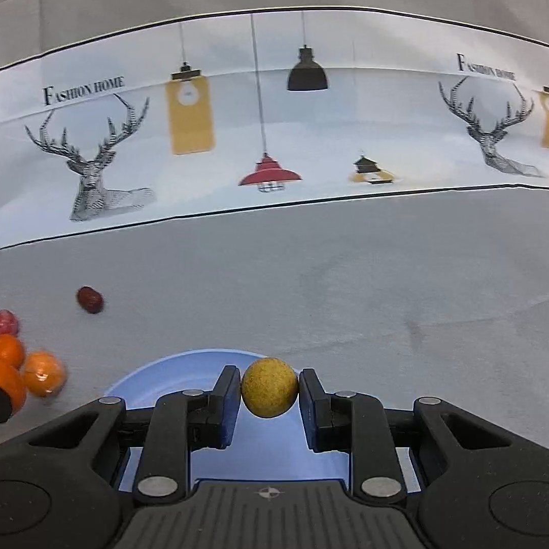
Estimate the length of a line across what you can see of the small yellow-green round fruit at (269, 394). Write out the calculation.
Physical size ≈ 2.2 cm
Edges: (269, 357), (269, 417)
Apparent size = 417 − 357 = 60 px
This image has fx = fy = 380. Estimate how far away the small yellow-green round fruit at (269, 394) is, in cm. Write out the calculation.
Distance = focal length × physical size / apparent size = 380 × 2.2 / 60 = 13.9 cm
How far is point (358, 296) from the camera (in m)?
0.335
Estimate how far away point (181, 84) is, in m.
0.457
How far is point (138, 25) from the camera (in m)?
0.405
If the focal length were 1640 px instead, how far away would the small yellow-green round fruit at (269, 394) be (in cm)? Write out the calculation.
Distance = focal length × physical size / apparent size = 1640 × 2.2 / 60 = 60.1 cm
